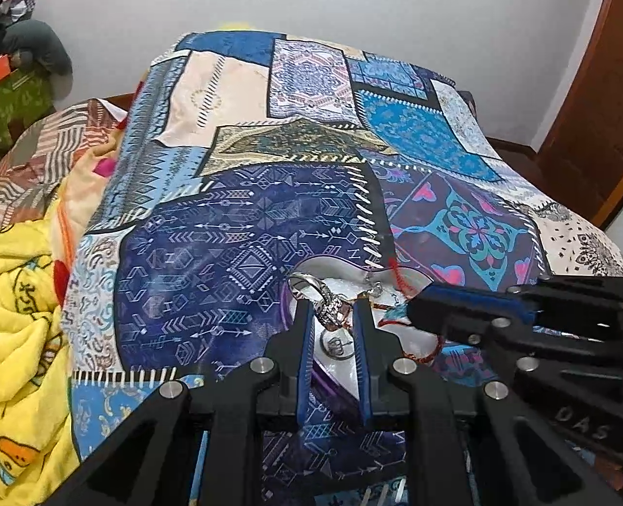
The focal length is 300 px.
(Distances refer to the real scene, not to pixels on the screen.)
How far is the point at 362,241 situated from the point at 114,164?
1.330ft

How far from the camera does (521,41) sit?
1.062m

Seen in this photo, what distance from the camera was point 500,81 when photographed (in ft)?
4.251

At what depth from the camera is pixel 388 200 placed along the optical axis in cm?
25.0

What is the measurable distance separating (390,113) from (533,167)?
6.070ft

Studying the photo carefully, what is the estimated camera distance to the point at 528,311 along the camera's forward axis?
0.107 m

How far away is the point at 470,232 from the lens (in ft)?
0.807

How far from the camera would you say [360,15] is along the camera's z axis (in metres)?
1.013

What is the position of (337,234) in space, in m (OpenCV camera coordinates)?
(0.020, -0.014, 0.227)

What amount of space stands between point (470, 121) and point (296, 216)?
0.630 meters

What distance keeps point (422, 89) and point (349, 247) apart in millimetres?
586

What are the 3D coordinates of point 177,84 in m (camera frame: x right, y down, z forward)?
(-0.230, -0.275, 0.405)

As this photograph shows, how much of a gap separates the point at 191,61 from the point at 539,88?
2.062m

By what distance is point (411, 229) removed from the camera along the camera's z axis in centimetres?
23.6

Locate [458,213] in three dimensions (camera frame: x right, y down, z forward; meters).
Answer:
(0.139, -0.037, 0.259)

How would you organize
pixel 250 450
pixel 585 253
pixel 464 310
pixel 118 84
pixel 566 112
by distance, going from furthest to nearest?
pixel 566 112 → pixel 118 84 → pixel 585 253 → pixel 464 310 → pixel 250 450

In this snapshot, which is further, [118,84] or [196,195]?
[118,84]

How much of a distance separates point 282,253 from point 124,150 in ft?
1.110

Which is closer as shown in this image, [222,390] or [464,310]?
[222,390]

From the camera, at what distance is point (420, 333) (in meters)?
0.164

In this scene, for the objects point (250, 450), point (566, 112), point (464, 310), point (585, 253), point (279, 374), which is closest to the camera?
point (250, 450)

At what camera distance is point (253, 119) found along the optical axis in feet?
1.385
